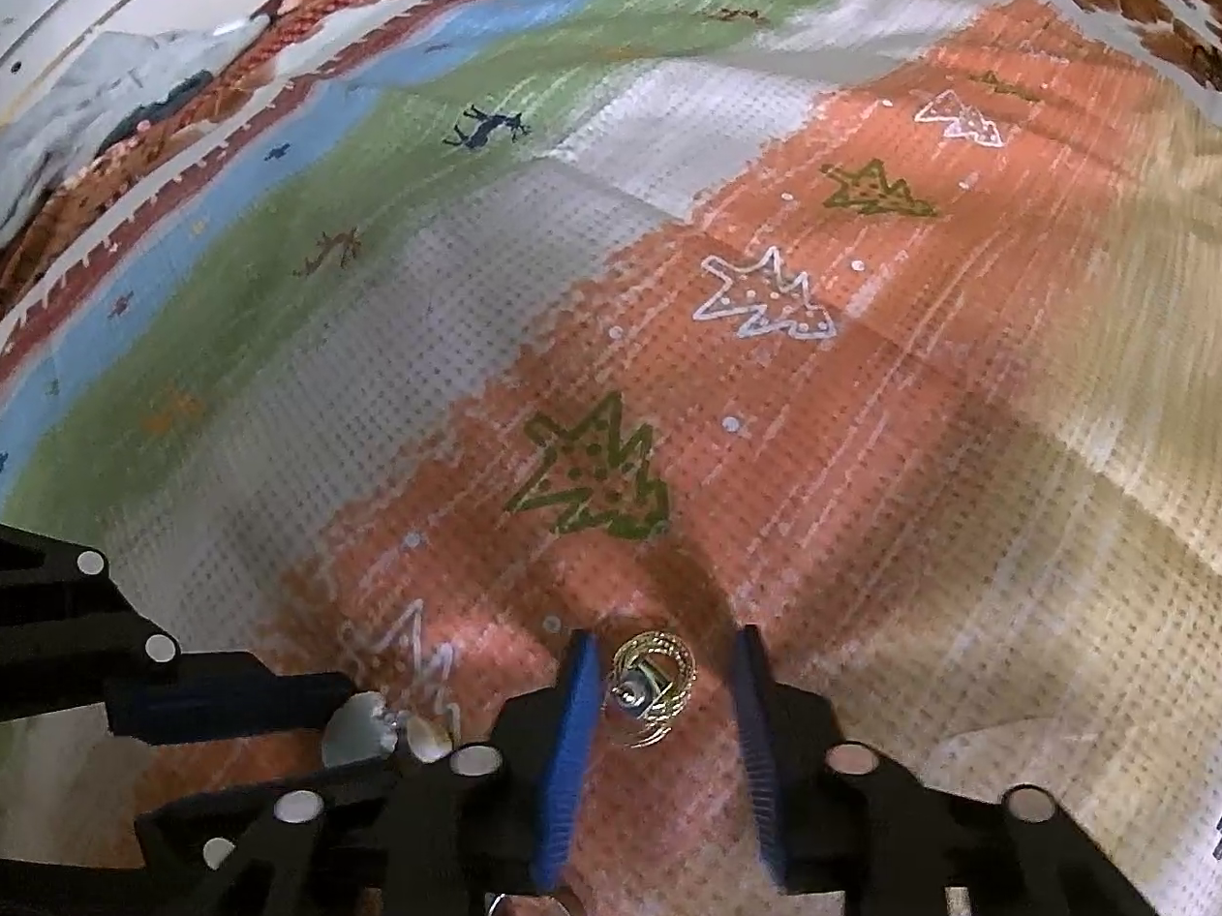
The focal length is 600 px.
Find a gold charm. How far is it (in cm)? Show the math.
Location: (652, 686)
Opposite edges: (639, 746), (662, 631)
Span in the image = √((662 - 639)² + (746 - 631)²) = 117 px
Physical span ≈ 2.4 cm
Distance = focal length × physical span / span in the image = 600 × 2.4 / 117 = 12.3 cm
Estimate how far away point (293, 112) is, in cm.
24.4
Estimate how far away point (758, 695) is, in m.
0.10
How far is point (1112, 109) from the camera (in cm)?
19.5
